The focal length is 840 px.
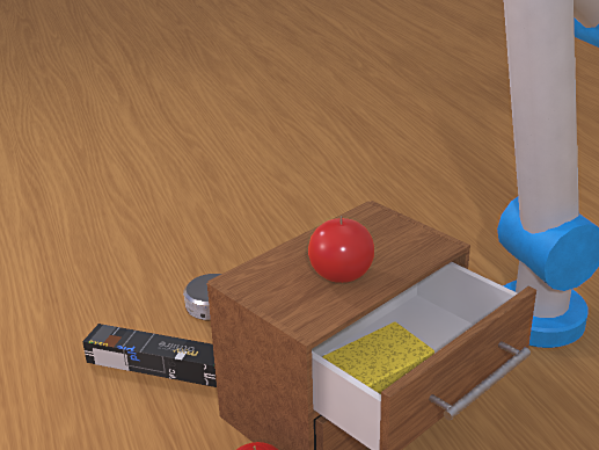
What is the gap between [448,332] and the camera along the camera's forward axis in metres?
1.054

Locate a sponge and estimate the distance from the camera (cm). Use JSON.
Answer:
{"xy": [381, 356], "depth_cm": 96.2}

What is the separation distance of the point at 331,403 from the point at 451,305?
25.4 cm

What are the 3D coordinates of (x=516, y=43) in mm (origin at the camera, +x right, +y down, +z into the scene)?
(261, -218, 989)

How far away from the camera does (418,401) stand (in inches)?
34.30

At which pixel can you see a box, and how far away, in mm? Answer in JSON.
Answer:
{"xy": [151, 354], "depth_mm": 1152}

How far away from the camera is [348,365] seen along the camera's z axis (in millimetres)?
950

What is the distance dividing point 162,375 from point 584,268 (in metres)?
0.605

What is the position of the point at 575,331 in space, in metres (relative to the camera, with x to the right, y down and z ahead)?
(0.399, 0.154, 1.187)

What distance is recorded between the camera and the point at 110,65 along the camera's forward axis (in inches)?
90.29

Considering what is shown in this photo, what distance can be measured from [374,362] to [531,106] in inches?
14.67

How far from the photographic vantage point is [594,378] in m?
1.133

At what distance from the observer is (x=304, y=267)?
1.017 m

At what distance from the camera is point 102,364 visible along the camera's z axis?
1.192 m

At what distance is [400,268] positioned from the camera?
100.8 centimetres

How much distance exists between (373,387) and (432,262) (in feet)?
0.595
